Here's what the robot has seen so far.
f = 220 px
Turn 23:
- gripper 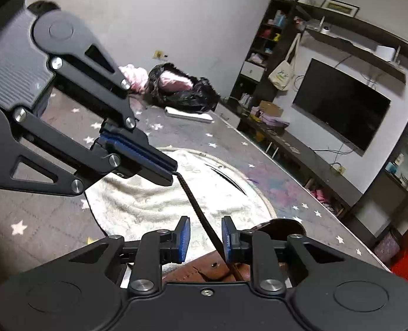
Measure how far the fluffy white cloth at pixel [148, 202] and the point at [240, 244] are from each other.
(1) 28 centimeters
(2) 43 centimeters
(1) 28 centimeters
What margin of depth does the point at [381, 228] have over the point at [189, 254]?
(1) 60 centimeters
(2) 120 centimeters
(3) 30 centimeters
(2) 120 centimeters
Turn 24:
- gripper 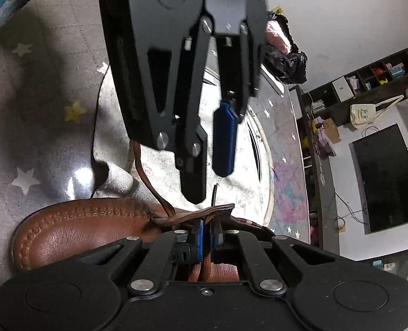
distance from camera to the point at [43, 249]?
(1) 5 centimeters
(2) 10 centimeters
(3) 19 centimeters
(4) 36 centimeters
(2) 10 centimeters
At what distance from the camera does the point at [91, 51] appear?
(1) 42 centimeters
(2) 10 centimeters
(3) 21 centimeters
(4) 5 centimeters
(3) 21 centimeters
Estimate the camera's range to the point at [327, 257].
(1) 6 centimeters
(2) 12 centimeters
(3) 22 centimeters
(1) 6 centimeters
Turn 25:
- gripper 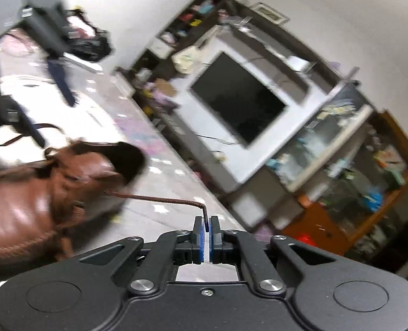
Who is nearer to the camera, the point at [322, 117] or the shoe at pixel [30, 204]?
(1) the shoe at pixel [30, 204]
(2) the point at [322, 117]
(1) the shoe at pixel [30, 204]
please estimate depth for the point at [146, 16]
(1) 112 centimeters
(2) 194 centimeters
(2) 194 centimeters
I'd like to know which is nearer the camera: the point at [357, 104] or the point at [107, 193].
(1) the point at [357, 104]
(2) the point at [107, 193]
(2) the point at [107, 193]
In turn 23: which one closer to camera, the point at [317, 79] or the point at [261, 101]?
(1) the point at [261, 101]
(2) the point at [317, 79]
(2) the point at [317, 79]
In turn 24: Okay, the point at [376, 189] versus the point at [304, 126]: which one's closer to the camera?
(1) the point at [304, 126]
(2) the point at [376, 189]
(2) the point at [376, 189]
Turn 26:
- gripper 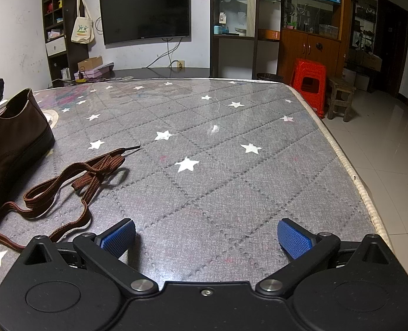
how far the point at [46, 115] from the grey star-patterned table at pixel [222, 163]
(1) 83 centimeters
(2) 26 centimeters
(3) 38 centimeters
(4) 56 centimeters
(3) 38 centimeters
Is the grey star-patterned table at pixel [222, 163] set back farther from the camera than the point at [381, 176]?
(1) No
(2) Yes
(1) No
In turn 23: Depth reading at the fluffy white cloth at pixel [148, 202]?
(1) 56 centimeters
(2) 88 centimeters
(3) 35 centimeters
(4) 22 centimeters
(3) 35 centimeters
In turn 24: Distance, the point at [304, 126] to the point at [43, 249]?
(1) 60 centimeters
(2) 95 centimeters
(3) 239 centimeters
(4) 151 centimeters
(3) 239 centimeters
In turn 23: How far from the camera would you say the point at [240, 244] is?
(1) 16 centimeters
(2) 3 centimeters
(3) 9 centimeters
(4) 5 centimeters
(3) 9 centimeters
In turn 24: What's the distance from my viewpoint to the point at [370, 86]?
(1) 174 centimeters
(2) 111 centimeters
(1) 174 centimeters
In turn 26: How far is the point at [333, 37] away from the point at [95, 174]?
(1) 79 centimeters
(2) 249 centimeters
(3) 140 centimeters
(2) 249 centimeters
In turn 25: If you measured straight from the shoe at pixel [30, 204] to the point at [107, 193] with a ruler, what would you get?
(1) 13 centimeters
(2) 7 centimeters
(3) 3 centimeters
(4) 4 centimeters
(2) 7 centimeters
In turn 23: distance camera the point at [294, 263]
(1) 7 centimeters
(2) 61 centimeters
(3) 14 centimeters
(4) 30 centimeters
(1) 7 centimeters
